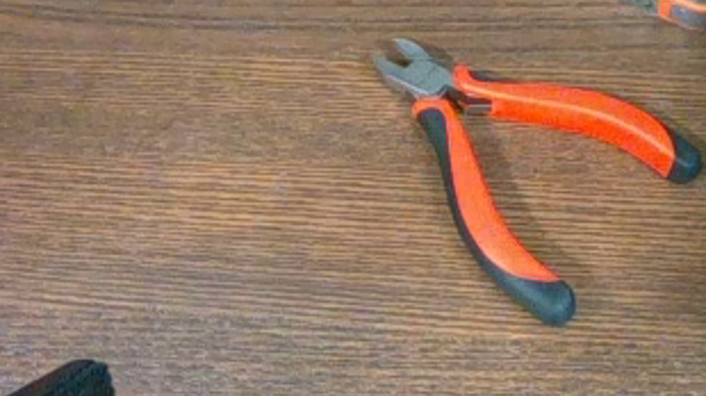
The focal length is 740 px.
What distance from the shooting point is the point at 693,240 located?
0.678 ft

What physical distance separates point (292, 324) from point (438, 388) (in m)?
0.045

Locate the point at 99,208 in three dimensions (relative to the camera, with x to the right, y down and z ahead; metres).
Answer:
(-0.077, 0.002, 0.244)

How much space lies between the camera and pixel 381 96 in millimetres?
249

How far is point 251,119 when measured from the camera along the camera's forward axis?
0.253 metres

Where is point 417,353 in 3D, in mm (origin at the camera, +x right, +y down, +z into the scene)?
(18, 42, 205)

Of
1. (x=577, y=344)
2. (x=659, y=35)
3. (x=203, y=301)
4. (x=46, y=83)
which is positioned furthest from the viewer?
(x=46, y=83)

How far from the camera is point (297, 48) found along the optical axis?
26.5 centimetres

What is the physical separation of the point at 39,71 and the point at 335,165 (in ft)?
0.379

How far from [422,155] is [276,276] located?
2.28 inches

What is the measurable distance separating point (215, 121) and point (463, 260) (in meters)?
0.097

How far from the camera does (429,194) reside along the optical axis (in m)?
0.228

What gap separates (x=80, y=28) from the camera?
0.934 feet

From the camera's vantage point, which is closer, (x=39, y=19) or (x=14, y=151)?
(x=14, y=151)

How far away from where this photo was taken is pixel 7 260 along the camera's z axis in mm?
240

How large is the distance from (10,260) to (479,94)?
0.150 metres

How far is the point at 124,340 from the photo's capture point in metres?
0.222

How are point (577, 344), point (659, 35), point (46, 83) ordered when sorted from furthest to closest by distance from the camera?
1. point (46, 83)
2. point (659, 35)
3. point (577, 344)

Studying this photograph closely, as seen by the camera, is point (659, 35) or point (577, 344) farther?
point (659, 35)

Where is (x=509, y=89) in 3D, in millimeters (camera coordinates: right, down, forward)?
(50, -34, 229)

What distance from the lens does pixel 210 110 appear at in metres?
0.257

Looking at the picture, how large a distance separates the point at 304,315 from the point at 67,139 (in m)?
0.105

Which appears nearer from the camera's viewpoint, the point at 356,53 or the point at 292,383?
the point at 292,383
